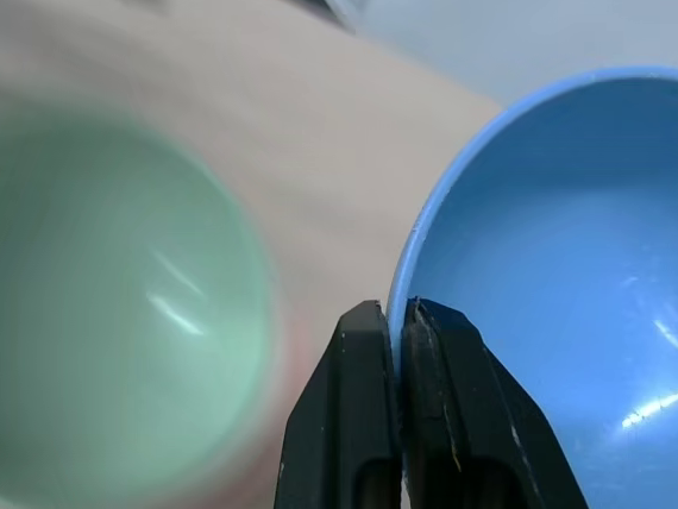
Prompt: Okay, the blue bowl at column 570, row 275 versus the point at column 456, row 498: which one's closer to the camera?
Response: The closer one is the point at column 456, row 498.

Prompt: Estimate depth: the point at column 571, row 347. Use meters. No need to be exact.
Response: Maybe 0.13 metres.

